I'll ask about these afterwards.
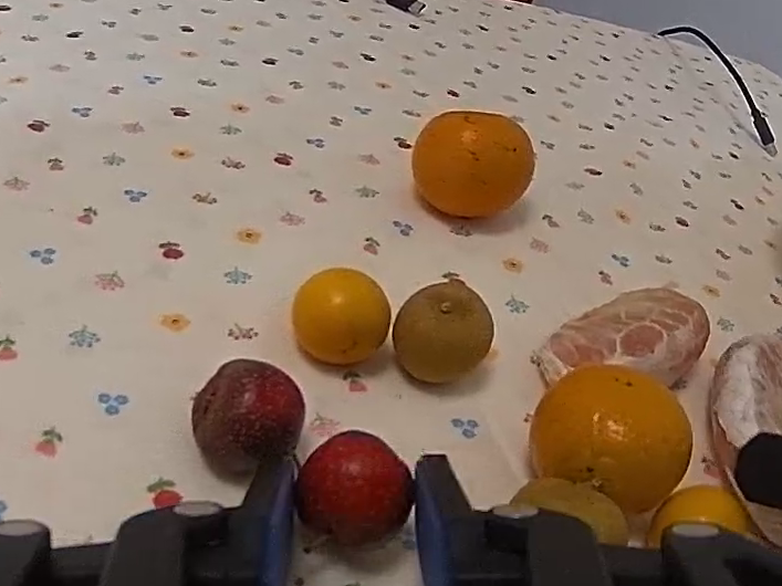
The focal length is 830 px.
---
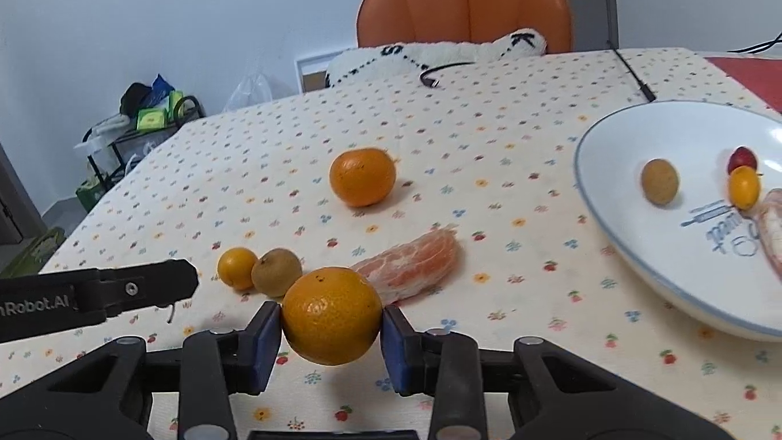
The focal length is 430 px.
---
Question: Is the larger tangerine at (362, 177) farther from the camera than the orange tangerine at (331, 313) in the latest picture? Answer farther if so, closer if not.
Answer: farther

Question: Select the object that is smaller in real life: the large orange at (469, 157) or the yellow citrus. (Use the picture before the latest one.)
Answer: the yellow citrus

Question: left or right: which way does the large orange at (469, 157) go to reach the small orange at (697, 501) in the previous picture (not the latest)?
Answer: right

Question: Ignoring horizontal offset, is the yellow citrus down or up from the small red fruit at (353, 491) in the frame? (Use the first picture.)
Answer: up

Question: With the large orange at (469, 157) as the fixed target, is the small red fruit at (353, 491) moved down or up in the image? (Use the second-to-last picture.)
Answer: up

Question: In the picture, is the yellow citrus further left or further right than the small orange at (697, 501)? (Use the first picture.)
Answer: left

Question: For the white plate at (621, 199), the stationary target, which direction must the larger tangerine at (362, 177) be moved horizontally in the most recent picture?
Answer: right

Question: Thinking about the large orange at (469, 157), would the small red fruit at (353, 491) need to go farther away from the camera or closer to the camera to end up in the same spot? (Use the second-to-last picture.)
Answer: farther

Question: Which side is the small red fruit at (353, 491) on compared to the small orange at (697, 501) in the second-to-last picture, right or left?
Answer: left

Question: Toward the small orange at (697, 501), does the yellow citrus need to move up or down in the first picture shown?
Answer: down

